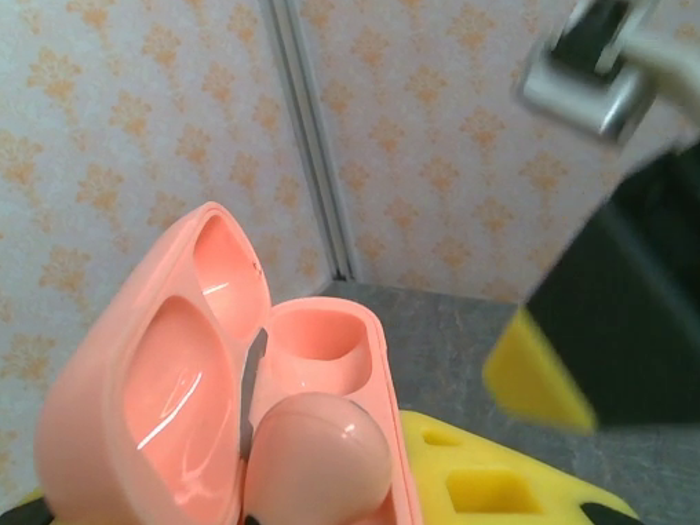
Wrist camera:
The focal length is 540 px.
Along the camera's viewing axis, the spot at (405, 365) is 0.655m out.
Depth comparison of the spot at (470, 280) and the spot at (183, 425): the farther is the spot at (470, 280).
The z-distance from the camera to the spot at (394, 430) is 0.071m.
The estimated distance from the spot at (394, 430) to the spot at (675, 167) is 0.113m.
In camera coordinates, the spot at (411, 463) has a depth of 0.072m.
Between the spot at (675, 167) and the spot at (248, 381), the more distant from the lens is the spot at (675, 167).
